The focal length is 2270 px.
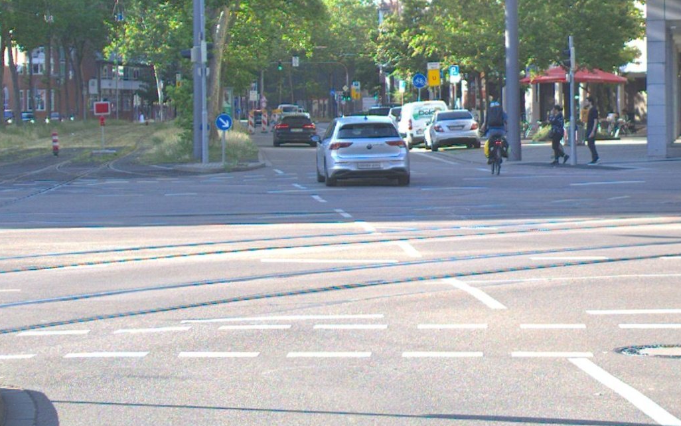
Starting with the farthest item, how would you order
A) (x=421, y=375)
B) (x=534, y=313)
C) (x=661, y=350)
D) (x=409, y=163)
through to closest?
(x=409, y=163)
(x=534, y=313)
(x=661, y=350)
(x=421, y=375)

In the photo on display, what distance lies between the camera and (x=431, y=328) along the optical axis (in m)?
16.1

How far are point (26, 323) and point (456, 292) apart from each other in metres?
3.87

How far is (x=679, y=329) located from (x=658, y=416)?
177 inches

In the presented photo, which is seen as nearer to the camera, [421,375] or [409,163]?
[421,375]

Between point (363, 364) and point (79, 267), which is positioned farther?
point (79, 267)

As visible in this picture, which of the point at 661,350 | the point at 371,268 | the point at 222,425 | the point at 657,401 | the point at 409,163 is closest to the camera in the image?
the point at 222,425

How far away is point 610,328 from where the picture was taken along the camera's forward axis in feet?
52.6

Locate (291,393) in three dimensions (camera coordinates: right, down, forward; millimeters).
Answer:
(-267, 975, 12400)

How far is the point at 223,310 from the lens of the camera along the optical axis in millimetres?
18070

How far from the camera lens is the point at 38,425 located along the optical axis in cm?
1140

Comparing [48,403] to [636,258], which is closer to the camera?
[48,403]

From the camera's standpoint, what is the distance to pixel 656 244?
25.6 meters

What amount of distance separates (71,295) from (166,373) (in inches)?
242

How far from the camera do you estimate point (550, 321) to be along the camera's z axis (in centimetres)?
1653

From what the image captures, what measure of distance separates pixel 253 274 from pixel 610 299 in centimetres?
450

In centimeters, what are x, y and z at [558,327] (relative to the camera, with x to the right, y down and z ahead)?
(154, 80, 1603)

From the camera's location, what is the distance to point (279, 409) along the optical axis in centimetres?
1177

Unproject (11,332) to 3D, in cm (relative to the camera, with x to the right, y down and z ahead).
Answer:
(-238, 86, 1657)

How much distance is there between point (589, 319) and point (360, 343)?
2242mm

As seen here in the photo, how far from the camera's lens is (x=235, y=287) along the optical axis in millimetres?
20185

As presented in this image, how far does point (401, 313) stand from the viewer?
56.4ft

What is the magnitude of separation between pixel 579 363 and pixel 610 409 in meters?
2.12
